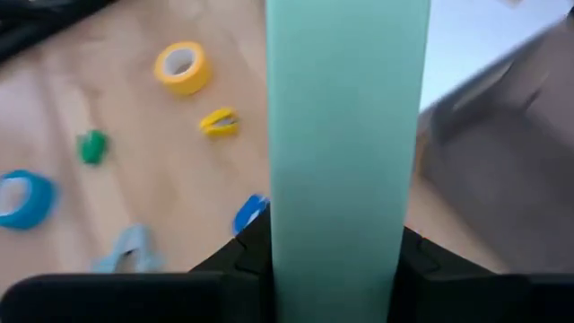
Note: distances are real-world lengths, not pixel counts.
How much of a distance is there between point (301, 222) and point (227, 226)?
0.232 meters

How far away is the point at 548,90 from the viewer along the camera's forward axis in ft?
0.812

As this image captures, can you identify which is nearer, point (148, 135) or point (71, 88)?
point (148, 135)

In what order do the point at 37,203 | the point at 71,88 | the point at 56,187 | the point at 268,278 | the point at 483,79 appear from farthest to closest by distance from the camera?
the point at 71,88 > the point at 56,187 > the point at 37,203 > the point at 483,79 > the point at 268,278

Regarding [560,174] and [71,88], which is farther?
[71,88]

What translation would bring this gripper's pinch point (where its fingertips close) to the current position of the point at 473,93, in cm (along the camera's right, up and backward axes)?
(13.6, 7.4, -11.8)

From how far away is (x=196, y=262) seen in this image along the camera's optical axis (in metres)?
0.270

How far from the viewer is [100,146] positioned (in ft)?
1.089

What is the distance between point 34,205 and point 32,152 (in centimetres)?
9.4

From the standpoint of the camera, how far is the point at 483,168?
25.9cm

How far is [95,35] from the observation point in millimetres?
423

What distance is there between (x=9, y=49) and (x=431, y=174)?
0.583 meters

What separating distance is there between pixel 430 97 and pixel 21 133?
18.76 inches

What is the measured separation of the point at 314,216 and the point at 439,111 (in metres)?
0.196

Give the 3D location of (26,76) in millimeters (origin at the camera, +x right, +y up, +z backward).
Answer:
(-376, 124, -412)

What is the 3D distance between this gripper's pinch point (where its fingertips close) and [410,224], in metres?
0.176

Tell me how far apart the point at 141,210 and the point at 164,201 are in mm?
27

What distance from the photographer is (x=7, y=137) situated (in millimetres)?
373

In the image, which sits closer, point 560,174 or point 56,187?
point 560,174

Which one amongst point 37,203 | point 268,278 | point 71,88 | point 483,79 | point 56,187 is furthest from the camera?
point 71,88

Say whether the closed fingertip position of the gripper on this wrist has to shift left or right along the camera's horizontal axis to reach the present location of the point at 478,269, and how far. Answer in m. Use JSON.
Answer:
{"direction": "right", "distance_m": 0.028}

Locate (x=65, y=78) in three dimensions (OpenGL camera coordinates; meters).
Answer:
(-0.308, 0.118, -0.398)

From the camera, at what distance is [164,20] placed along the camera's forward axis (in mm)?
410

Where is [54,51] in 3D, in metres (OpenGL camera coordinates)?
(-0.345, 0.165, -0.424)

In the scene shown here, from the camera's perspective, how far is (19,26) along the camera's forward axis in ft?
1.380

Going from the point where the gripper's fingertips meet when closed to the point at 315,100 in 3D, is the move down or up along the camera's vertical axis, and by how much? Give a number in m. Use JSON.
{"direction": "up", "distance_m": 0.030}

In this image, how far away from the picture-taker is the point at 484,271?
0.058 meters
